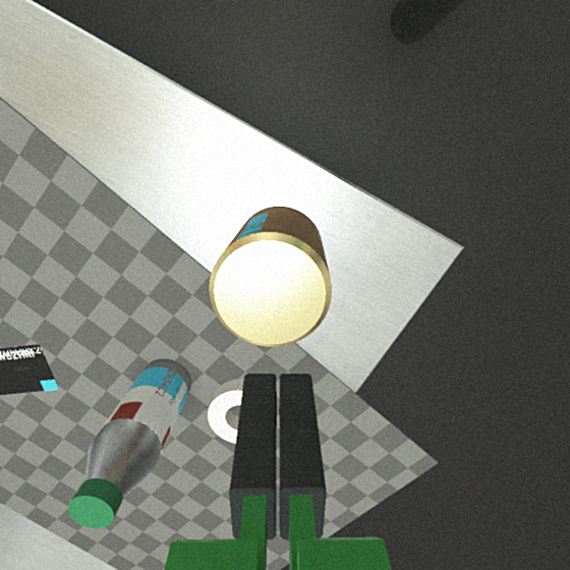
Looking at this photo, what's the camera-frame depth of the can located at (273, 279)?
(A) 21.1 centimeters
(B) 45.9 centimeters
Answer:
A
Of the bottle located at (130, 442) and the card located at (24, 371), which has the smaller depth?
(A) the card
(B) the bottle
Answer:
B
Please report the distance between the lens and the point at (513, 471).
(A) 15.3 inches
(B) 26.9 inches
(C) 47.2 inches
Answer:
C
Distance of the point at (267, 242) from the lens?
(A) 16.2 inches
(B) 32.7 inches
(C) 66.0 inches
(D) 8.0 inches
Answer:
D
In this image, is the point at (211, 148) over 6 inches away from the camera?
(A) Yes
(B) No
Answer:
A
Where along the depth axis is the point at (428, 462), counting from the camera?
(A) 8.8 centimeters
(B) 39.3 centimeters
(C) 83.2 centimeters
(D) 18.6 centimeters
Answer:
B
